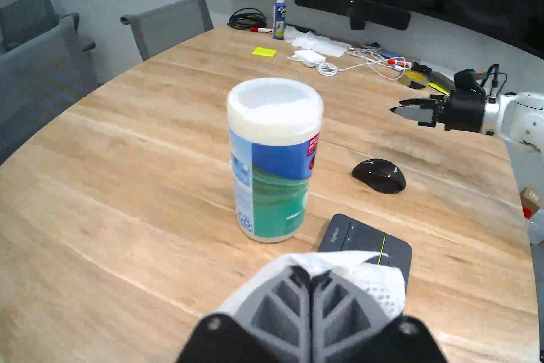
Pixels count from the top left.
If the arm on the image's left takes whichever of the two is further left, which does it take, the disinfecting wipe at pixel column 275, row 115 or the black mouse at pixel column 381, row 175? the disinfecting wipe
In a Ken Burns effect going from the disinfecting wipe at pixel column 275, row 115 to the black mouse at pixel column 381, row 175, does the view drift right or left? right
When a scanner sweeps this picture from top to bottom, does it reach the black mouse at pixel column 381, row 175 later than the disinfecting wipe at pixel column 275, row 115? yes
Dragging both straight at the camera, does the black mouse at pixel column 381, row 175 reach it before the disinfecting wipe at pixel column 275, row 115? no
